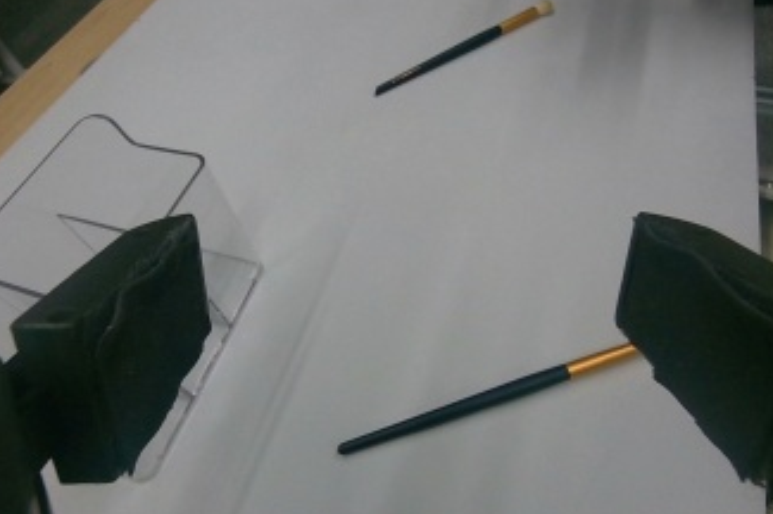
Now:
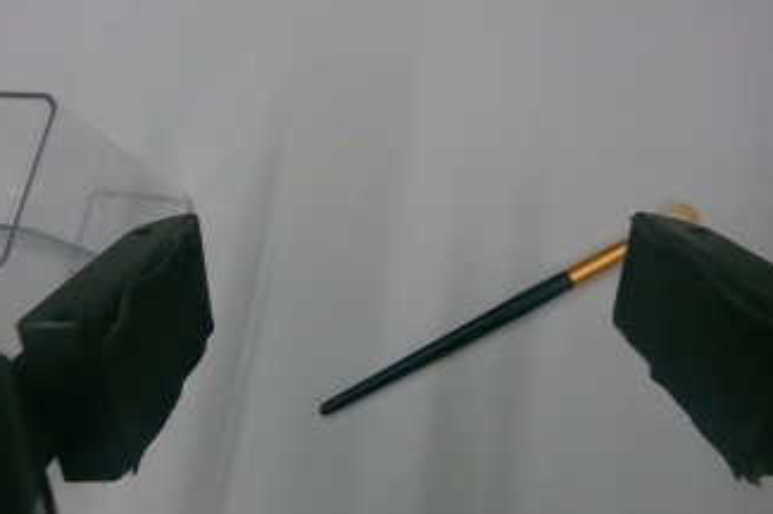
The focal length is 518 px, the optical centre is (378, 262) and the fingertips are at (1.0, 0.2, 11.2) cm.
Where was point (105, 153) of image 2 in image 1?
[216, 210]
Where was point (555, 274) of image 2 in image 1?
[554, 366]
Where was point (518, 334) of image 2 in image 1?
[515, 412]
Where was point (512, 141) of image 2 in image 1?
[531, 255]
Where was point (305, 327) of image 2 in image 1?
[337, 377]
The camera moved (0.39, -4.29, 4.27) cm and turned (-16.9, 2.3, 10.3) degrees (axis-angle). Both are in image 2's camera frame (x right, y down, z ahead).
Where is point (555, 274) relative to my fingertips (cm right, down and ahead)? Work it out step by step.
Same point in image 1: (554, 366)
Lens distortion: small
Without the rotation = (554, 366) rotated by (16.9, -2.3, -10.3) degrees = (532, 181)
Parallax in y = 181 - 274 = -93 px
Pixels from centre = 181 - 262 = -81 px
Depth = (focal length * move down - pixels from centre * move ahead) / parallax = (518 * (-4.29) - (-81) * 4.27) / (-93) = (-2222.22 - (-345.87)) / (-93) = -1876.35 / (-93) = 20.2 cm
Right of the camera = (x - centre x) * depth / focal length = (555 - 378) * 20.2 / 518 = 6.9 cm
Down from the camera = (y - centre y) * depth / focal length = (274 - 262) * 20.2 / 518 = 0.5 cm
From the fingertips = (right, down, depth) - fingertips = (6.9, 0.5, 20.2) - (1.0, 0.2, 11.2) = (5.9, 0.3, 9.0) cm
Between the fingers? no
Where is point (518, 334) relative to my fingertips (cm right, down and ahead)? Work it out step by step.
Same point in image 1: (515, 412)
Lens distortion: small
Without the rotation = (515, 412) rotated by (16.9, -2.3, -10.3) degrees = (499, 232)
Parallax in y = 232 - 334 = -102 px
Pixels from centre = 232 - 262 = -30 px
Depth = (focal length * move down - pixels from centre * move ahead) / parallax = (518 * (-4.29) - (-30) * 4.27) / (-102) = (-2222.22 - (-128.1)) / (-102) = -2094.12 / (-102) = 20.5 cm
Right of the camera = (x - centre x) * depth / focal length = (518 - 378) * 20.5 / 518 = 5.5 cm
Down from the camera = (y - centre y) * depth / focal length = (334 - 262) * 20.5 / 518 = 2.8 cm
From the fingertips = (right, down, depth) - fingertips = (5.5, 2.8, 20.5) - (1.0, 0.2, 11.2) = (4.5, 2.6, 9.3) cm
Between the fingers? no
